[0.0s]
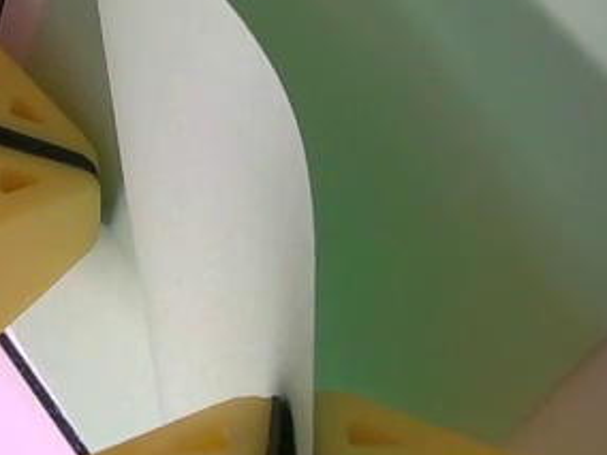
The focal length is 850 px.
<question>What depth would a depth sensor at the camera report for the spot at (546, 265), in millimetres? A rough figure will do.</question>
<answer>About 87 millimetres</answer>
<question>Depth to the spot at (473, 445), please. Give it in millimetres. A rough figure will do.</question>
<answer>About 79 millimetres</answer>
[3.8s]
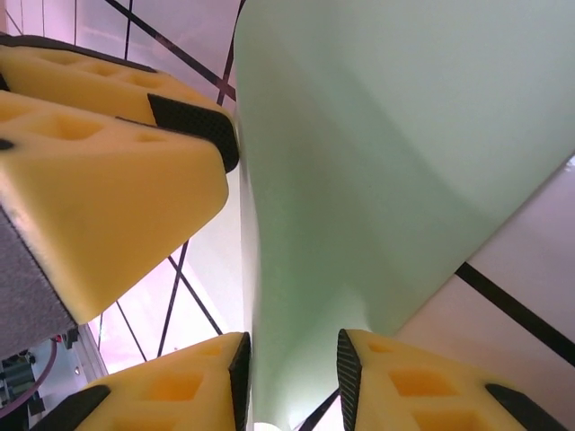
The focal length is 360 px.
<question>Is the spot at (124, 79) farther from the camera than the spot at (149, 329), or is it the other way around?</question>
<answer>The spot at (149, 329)</answer>
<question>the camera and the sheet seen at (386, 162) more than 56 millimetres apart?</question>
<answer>Yes</answer>
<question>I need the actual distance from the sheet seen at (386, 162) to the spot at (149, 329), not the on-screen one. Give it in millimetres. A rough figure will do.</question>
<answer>About 204 millimetres</answer>
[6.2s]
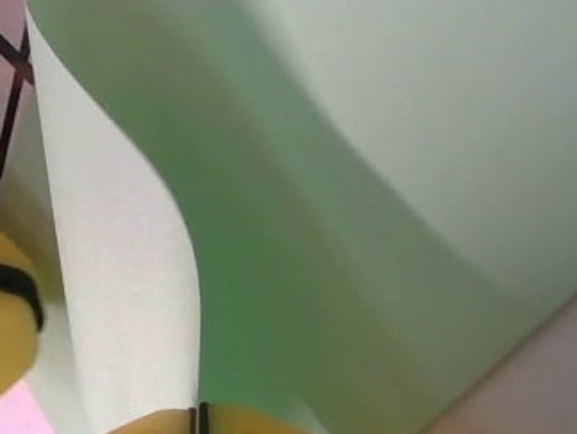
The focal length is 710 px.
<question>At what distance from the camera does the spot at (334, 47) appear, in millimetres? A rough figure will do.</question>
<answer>About 92 millimetres</answer>
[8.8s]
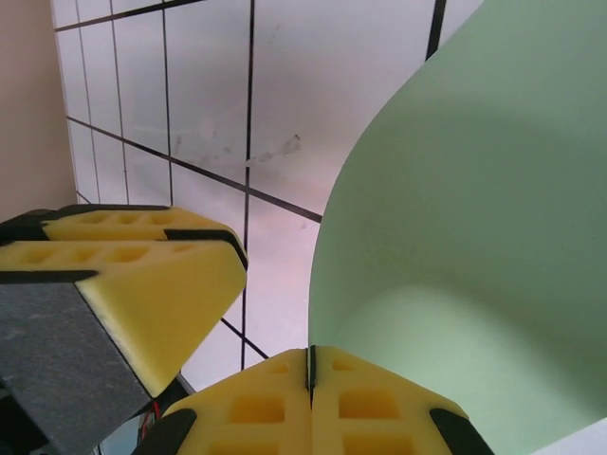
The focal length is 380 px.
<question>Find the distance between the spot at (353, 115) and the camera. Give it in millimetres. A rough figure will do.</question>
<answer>About 148 millimetres</answer>
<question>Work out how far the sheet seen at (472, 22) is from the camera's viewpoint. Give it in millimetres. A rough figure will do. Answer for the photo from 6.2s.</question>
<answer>About 81 millimetres</answer>
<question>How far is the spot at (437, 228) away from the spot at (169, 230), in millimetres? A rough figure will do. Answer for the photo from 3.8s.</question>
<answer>About 61 millimetres</answer>
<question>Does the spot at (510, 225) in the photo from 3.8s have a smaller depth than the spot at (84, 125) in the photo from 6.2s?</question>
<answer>Yes</answer>
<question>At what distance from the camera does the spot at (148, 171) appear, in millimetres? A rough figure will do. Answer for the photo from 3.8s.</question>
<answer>About 66 millimetres</answer>
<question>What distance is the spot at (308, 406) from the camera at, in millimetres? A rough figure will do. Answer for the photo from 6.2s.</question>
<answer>About 105 millimetres</answer>
